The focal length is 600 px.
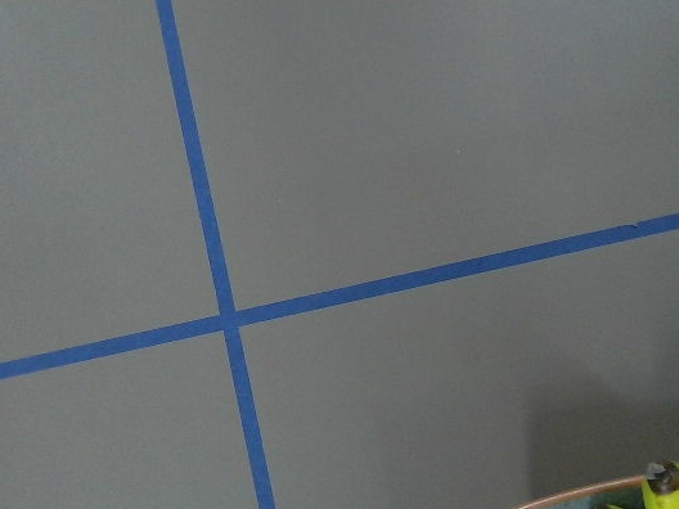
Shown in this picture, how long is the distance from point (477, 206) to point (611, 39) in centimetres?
14.6

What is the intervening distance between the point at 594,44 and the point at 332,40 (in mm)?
176

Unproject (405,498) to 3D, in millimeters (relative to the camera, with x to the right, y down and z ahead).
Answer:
(42, 154, 377)

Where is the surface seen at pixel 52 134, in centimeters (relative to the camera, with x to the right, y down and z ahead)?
(-18.9, -7.9, 40.0)

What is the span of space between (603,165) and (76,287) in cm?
35.3

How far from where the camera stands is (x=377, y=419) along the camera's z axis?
14.99 inches

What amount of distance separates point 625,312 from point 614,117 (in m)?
0.13

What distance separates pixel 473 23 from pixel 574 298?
194 millimetres

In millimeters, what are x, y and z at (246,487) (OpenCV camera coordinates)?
(-59, 147, 381)

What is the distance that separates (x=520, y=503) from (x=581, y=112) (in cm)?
25.6

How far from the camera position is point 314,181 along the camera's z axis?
39.2 cm

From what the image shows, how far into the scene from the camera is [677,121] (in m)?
0.39

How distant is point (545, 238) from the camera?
1.261ft

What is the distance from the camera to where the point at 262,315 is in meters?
0.39

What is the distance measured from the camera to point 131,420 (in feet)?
1.27

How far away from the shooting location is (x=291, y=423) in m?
0.38

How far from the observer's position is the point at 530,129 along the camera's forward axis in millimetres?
389

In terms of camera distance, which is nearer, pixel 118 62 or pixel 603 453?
pixel 603 453

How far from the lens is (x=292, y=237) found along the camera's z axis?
0.39 m
